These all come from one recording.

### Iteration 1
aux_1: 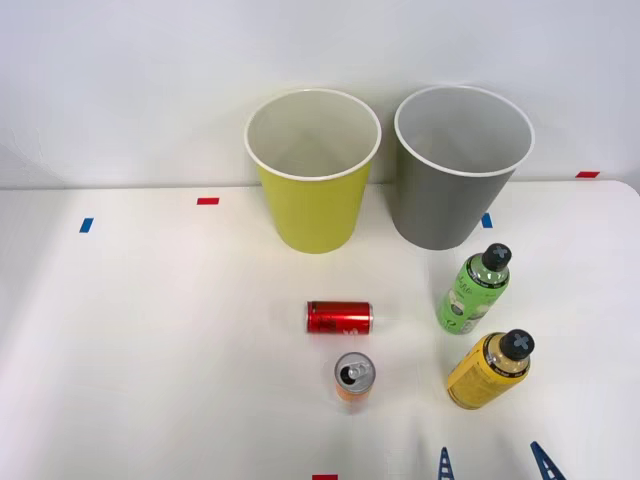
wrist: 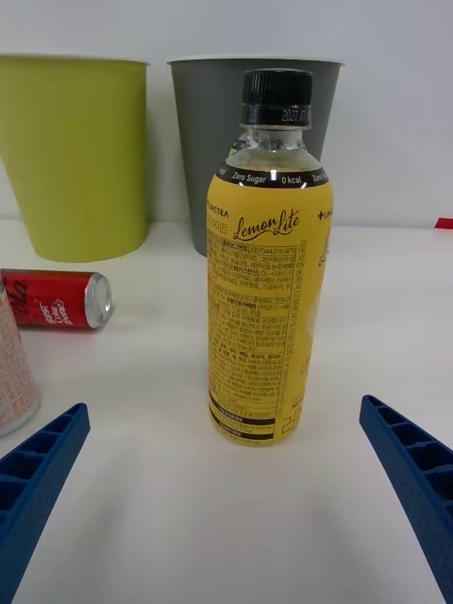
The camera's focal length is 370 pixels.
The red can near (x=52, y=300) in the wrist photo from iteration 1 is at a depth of 327mm.
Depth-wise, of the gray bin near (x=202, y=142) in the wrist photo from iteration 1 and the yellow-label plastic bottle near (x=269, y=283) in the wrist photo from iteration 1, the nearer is the yellow-label plastic bottle.

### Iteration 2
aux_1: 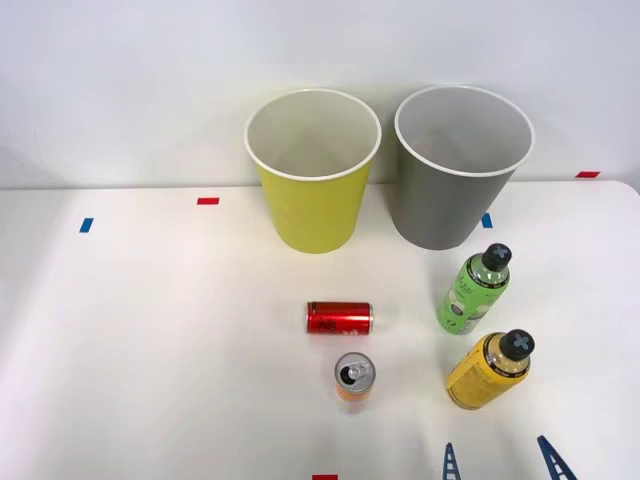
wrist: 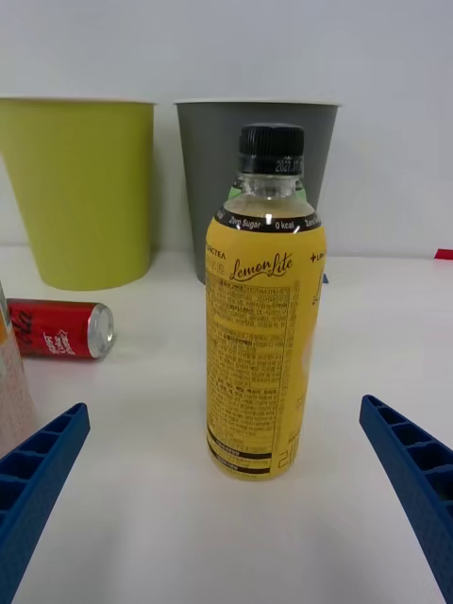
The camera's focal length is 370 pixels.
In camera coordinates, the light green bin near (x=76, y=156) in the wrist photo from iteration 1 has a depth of 418mm.
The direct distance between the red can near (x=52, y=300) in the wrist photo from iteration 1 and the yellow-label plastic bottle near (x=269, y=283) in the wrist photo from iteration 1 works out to 230mm.
